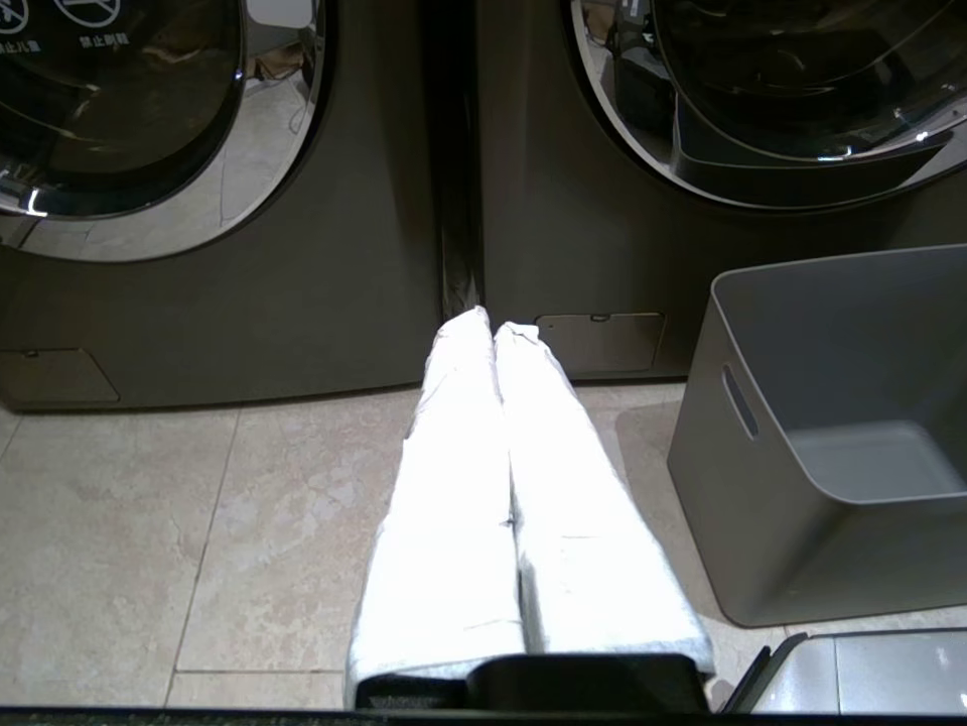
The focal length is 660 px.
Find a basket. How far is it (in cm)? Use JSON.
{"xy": [753, 503], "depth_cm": 60.8}
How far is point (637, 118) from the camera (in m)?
0.613
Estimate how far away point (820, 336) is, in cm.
72.6
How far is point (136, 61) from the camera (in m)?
0.578
